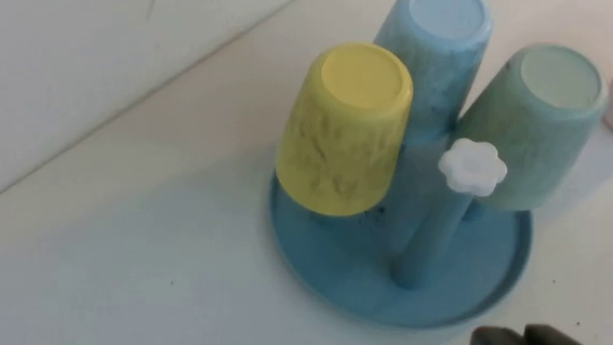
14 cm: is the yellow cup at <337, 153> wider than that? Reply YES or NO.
NO

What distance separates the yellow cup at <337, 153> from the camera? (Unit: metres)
roughly 0.361 m

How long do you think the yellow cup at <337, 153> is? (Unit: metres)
roughly 0.104 m

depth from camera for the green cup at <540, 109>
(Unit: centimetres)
roughly 35.0 cm

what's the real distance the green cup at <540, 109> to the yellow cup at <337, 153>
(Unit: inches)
roughly 4.3 in

